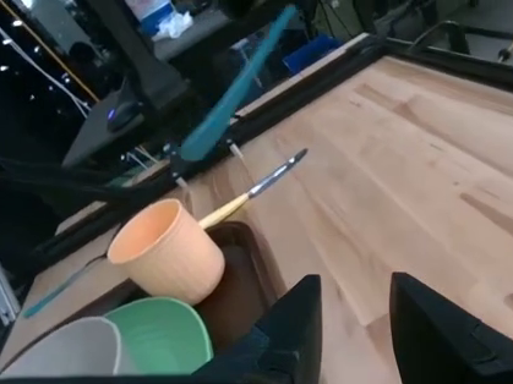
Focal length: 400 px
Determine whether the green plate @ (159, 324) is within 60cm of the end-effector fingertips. yes
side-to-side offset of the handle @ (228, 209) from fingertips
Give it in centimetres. My estimate is 12.8cm left.
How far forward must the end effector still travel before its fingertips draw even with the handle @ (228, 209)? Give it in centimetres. Estimated 40.4cm.
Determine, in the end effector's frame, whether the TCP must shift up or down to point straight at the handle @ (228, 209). It's down.
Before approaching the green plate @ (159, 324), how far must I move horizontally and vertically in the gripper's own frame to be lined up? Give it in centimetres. Shift 16.4cm left and 17.5cm down.
